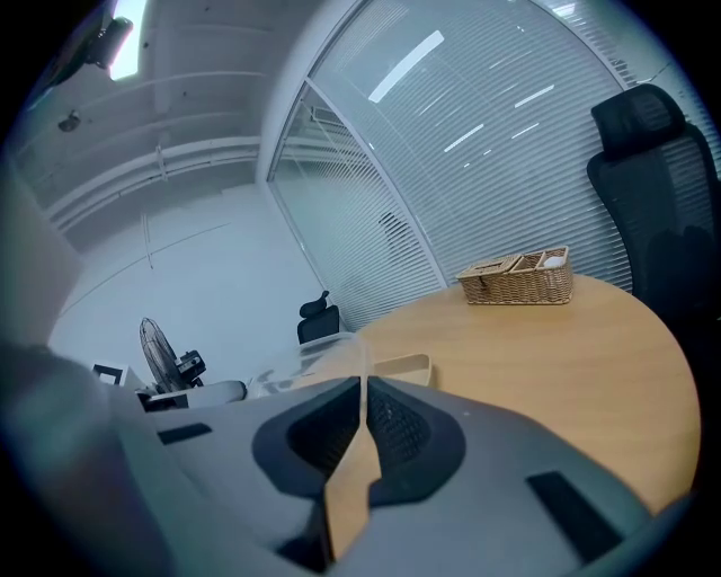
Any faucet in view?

no

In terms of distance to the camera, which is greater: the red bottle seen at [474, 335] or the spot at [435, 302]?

I can't tell, because I don't see any red bottle.

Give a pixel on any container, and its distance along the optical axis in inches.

[401, 370], 15 in

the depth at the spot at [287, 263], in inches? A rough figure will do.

66 in

